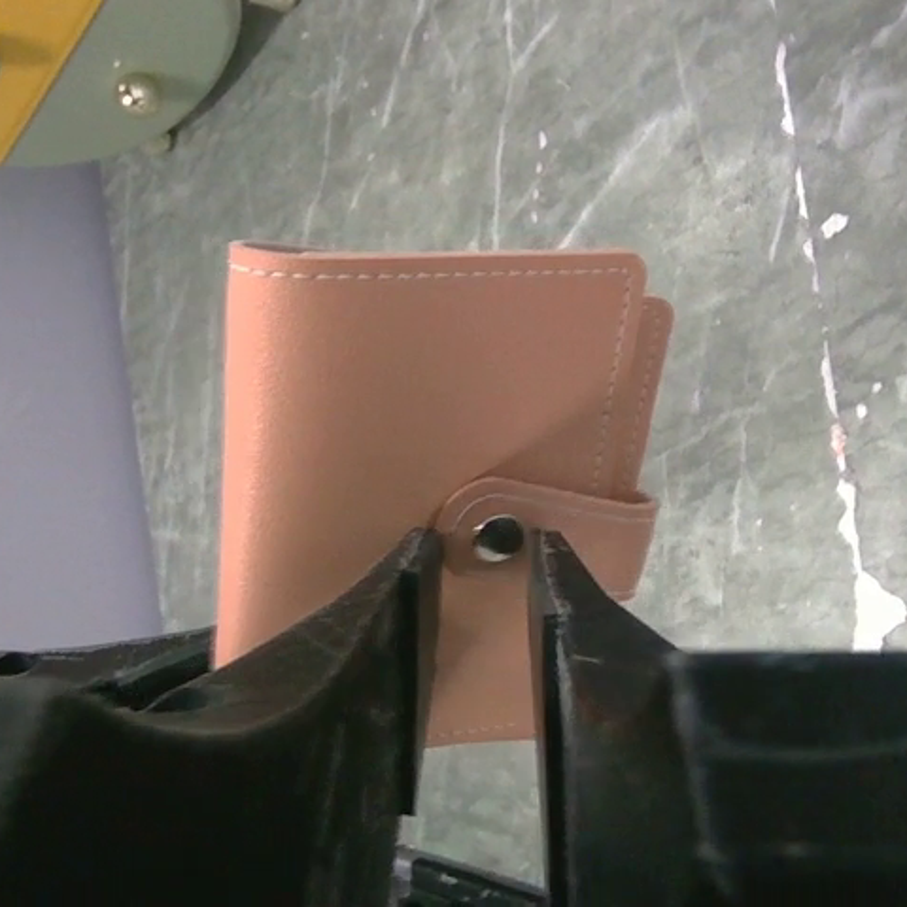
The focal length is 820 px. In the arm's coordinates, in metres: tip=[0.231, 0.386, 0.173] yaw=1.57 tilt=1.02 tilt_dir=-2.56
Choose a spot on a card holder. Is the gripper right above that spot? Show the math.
Card holder: pixel (443, 376)
Spot straight below the gripper: (484, 552)
Offset right in the image ~ 0.003 m
Offset up in the image ~ 0.031 m
Image right, in the arm's axes = (cos(yaw), sin(yaw)) = (cos(1.57), sin(1.57)) = (0.001, 1.000)
Image up, in the arm's axes = (-sin(yaw), cos(yaw)) = (-1.000, 0.001)
Move = offset right * image right + offset up * image up = 0.003 * (0.001, 1.000) + 0.031 * (-1.000, 0.001) = (-0.031, 0.003) m
Target = tip + move = (0.231, 0.386) + (-0.031, 0.003) = (0.200, 0.389) m
Distance to move = sqrt((-0.031)**2 + 0.003**2) = 0.031 m
Lined up (within 0.02 m)? 0.031 >= 0.02, so no
